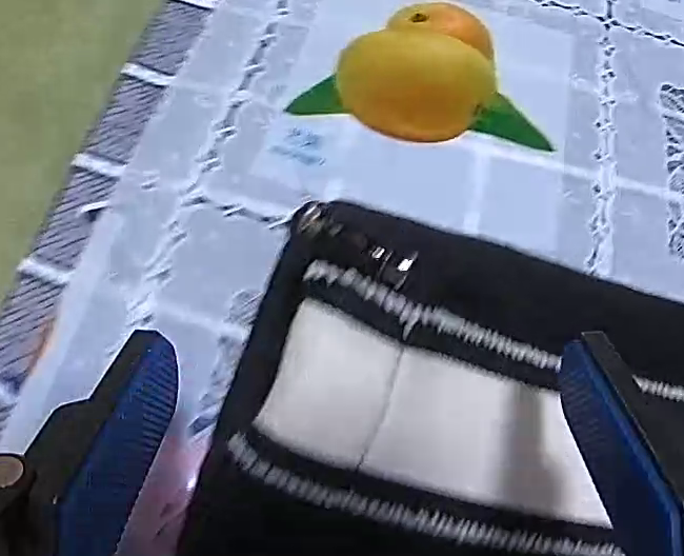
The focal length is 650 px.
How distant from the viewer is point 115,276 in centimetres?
17.7

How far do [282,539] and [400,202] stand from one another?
0.103m

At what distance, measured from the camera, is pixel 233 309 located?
0.176 metres

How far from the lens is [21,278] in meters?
0.175

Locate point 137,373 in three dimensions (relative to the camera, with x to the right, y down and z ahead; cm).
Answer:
(-3.4, 1.7, 10.5)

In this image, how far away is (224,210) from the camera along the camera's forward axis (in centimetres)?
18.8

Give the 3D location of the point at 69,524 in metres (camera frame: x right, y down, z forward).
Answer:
(-0.034, 0.033, 0.074)

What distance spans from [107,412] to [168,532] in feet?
0.232

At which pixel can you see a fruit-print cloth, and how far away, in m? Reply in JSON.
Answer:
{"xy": [589, 31], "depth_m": 0.224}

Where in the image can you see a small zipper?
(359,241)

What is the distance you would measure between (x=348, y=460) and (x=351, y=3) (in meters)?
0.163

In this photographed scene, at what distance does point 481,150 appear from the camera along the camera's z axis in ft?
0.659

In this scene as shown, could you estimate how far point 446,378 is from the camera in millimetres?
154

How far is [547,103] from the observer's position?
0.209 m

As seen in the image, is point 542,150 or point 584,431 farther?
point 542,150

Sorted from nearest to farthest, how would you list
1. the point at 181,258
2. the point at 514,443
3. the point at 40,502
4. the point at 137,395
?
the point at 40,502, the point at 137,395, the point at 514,443, the point at 181,258

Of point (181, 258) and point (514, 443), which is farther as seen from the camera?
point (181, 258)

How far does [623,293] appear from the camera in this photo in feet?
0.540

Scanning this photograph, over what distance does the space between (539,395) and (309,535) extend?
0.211ft
